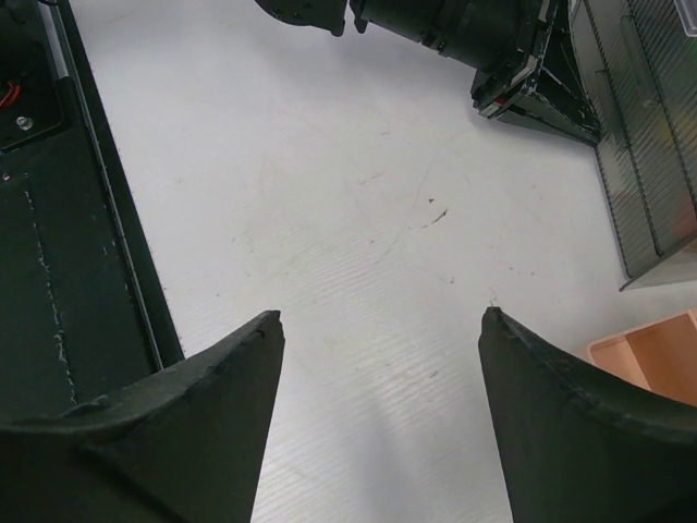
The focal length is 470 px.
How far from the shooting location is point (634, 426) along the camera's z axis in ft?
0.189

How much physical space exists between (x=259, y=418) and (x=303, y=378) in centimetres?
23.9

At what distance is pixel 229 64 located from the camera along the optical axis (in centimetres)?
47.0

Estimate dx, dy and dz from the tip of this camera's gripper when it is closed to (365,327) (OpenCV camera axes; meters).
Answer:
(0.003, 0.032, 0.214)

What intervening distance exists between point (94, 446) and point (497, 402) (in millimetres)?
99

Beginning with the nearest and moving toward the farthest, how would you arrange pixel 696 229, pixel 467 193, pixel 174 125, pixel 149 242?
pixel 696 229 → pixel 467 193 → pixel 149 242 → pixel 174 125

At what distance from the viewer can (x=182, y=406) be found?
0.079 meters

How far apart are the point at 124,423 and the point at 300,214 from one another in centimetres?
34.3

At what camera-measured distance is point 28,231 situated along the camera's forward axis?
439 mm

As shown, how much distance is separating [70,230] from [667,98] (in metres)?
0.471

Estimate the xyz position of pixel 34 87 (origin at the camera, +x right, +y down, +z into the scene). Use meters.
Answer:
(-0.311, -0.173, 0.491)

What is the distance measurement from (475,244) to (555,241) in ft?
0.210

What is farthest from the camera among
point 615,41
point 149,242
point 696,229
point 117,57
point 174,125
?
point 117,57

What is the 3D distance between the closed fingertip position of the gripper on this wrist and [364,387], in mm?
212

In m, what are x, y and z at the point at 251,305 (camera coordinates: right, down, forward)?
(-0.077, 0.035, 0.383)

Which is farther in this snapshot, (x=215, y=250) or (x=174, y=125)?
(x=174, y=125)

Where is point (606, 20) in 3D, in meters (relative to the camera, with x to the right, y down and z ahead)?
(0.191, -0.179, 0.333)

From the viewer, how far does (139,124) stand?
462 mm

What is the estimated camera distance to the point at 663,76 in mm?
261

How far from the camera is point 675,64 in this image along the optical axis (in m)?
0.248

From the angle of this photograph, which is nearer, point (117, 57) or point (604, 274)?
point (604, 274)

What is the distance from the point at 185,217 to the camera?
42.0cm

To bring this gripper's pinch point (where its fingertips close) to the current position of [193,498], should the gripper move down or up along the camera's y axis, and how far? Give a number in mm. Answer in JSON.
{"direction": "down", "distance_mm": 22}

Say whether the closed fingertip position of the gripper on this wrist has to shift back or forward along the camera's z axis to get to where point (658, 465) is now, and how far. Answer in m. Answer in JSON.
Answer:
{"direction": "back", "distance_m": 0.099}

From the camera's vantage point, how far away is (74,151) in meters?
0.463

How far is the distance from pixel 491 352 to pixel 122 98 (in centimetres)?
46.9
